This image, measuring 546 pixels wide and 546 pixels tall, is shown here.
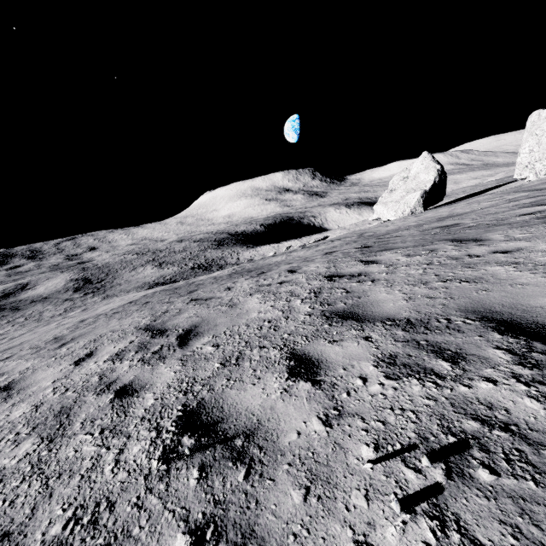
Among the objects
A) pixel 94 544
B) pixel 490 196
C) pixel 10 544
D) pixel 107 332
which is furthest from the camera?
pixel 490 196

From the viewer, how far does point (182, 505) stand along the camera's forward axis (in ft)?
4.99

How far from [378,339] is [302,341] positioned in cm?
82

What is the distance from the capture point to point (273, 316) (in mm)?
4203

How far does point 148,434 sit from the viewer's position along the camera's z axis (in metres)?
2.17

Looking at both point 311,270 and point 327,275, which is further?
point 311,270

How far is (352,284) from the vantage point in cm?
480

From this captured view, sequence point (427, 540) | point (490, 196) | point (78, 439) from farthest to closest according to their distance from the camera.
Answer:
1. point (490, 196)
2. point (78, 439)
3. point (427, 540)

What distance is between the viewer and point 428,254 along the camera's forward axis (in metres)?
5.45

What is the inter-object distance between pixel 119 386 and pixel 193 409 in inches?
55.2

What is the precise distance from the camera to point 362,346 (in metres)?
2.71

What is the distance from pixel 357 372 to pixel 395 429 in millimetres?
658

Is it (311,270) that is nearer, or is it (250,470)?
(250,470)

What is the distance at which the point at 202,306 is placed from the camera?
21.2 feet

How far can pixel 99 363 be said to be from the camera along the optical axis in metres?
4.19

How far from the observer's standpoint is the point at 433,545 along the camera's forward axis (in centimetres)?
110

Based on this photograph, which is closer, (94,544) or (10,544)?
(94,544)

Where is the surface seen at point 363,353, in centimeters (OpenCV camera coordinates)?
(86, 76, 258)

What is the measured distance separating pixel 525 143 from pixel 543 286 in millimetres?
30781

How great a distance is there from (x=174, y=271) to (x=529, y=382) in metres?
67.8

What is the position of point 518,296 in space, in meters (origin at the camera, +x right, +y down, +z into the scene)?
(2.63, 0.25, 2.93)

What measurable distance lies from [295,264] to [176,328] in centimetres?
617

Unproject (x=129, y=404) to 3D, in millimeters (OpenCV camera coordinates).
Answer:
(-1423, 1305, 2703)
